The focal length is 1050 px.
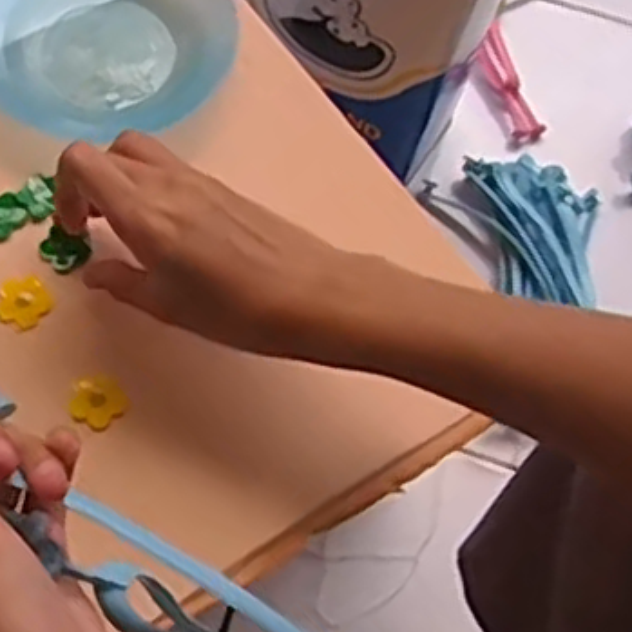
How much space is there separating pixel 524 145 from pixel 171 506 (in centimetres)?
47.3

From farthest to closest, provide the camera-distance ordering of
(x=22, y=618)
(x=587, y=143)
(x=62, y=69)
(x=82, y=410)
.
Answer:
(x=587, y=143), (x=62, y=69), (x=82, y=410), (x=22, y=618)

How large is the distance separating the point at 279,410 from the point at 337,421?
0.080ft

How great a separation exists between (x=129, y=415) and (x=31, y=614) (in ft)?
0.505

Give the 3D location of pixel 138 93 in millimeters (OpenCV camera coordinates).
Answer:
(-86, -108, 492)

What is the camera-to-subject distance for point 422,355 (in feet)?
1.252

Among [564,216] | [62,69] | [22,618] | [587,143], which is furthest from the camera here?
[587,143]

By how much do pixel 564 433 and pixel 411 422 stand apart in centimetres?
8.4

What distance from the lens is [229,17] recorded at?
1.672 ft

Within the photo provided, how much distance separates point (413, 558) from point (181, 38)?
351 millimetres

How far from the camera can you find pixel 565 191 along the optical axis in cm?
77.0

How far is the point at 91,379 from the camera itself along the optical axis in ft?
1.452

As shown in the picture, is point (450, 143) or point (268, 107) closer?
point (268, 107)

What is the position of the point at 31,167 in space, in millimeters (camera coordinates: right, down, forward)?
(-135, -70, 480)

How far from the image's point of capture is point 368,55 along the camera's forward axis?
66.4 cm

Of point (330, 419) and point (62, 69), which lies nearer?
point (330, 419)

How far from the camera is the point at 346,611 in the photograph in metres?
0.664

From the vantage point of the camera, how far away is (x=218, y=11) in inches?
20.07

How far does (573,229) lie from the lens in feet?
2.470

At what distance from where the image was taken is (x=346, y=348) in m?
0.391

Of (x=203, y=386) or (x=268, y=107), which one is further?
(x=268, y=107)

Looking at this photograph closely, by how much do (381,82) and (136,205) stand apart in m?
0.321

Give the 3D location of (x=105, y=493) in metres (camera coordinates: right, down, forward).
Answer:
(-0.087, 0.072, 0.431)
